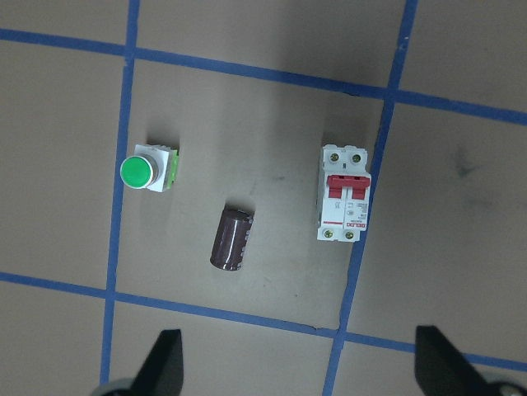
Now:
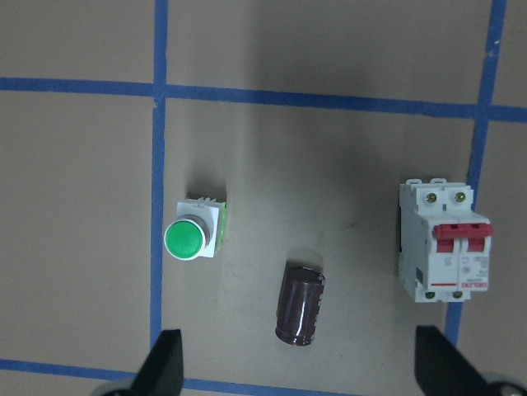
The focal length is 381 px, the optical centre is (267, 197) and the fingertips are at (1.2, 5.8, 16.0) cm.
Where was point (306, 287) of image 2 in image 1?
[236, 223]
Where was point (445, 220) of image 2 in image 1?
[338, 173]
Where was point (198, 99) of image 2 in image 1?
[162, 62]
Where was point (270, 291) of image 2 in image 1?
[210, 227]
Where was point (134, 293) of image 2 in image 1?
[97, 220]
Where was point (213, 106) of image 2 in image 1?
[174, 69]
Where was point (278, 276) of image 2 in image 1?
[218, 216]
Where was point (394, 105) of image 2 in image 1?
[321, 82]
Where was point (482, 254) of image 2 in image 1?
[363, 201]
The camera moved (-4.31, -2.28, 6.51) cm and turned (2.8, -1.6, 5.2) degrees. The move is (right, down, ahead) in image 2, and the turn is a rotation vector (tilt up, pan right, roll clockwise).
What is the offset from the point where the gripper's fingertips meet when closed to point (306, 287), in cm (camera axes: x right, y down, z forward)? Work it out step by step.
In image 1: (236, 223)
Lens distortion: small
Corrected for the turn = (236, 223) rotated by (-2.8, 1.6, -5.2) degrees = (250, 244)
Parallax in x = 250 - 306 = -56 px
Pixels from centre = 250 - 267 = -17 px
Depth = (focal length * move right - pixels from centre * move ahead) / parallax = (381 * (-4.31) - (-17) * 6.51) / (-56) = (-1642.11 - (-110.67)) / (-56) = -1531.44 / (-56) = 27.3 cm
Right of the camera = (x - centre x) * depth / focal length = (306 - 267) * 27.3 / 381 = 2.8 cm
Down from the camera = (y - centre y) * depth / focal length = (287 - 197) * 27.3 / 381 = 6.4 cm
Offset = (right, down, depth) - fingertips = (2.8, 6.4, 27.3) - (1.2, 5.8, 16.0) = (1.6, 0.6, 11.3) cm
Between the fingers? no
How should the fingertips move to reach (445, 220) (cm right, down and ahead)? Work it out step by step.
In image 1: (338, 173)
Lens distortion: small
Corrected for the turn = (338, 173) rotated by (-2.8, 1.6, -5.2) degrees = (347, 185)
Parallax in x = 347 - 445 = -98 px
Pixels from centre = 347 - 267 = 80 px
Depth = (focal length * move right - pixels from centre * move ahead) / parallax = (381 * (-4.31) - 80 * 6.51) / (-98) = (-1642.11 - 520.8) / (-98) = -2162.91 / (-98) = 22.1 cm
Right of the camera = (x - centre x) * depth / focal length = (445 - 267) * 22.1 / 381 = 10.3 cm
Down from the camera = (y - centre y) * depth / focal length = (220 - 197) * 22.1 / 381 = 1.3 cm
Offset = (right, down, depth) - fingertips = (10.3, 1.3, 22.1) - (1.2, 5.8, 16.0) = (9.1, -4.5, 6.1) cm
Between the fingers? no
